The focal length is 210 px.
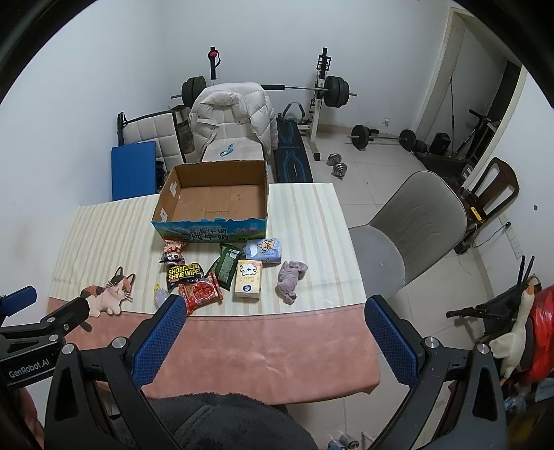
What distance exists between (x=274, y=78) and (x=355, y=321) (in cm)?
194.8

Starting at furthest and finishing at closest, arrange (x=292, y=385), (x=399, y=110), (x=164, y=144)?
(x=399, y=110), (x=164, y=144), (x=292, y=385)

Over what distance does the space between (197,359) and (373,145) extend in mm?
2427

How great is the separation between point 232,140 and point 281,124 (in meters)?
0.703

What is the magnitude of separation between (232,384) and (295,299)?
0.265 m

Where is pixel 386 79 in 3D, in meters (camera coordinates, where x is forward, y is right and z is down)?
(1.512, 1.026, -1.456)

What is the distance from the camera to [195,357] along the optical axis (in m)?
0.404

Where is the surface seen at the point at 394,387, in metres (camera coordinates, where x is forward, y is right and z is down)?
(0.804, 0.628, 0.886)

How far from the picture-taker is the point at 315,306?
1.657 ft

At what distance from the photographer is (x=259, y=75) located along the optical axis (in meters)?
1.547

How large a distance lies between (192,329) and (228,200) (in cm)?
41.5

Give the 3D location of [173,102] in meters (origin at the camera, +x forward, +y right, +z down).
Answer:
(1.560, -1.020, -1.189)

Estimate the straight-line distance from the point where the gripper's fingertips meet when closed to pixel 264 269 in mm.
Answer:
436

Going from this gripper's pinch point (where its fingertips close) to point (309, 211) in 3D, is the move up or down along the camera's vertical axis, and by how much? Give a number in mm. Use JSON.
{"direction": "up", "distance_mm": 91}

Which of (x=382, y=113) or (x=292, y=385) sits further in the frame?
(x=382, y=113)

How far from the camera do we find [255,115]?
1.232 meters

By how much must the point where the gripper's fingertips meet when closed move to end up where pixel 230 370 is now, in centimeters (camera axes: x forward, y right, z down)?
(26.9, -11.8, 28.7)

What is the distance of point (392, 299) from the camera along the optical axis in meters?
1.120

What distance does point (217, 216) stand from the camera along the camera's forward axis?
64.7 cm

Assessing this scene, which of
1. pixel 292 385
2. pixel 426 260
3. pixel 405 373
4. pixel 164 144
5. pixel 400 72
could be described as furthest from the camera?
pixel 400 72

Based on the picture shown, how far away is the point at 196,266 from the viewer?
526mm

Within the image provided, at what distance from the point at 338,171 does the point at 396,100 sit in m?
1.133

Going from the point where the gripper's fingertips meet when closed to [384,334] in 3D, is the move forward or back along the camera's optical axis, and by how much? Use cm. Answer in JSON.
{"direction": "back", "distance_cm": 4.0}

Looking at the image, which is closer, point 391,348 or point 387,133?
point 391,348

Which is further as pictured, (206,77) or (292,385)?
(206,77)

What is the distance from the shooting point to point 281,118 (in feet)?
6.311

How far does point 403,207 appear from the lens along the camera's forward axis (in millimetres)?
818
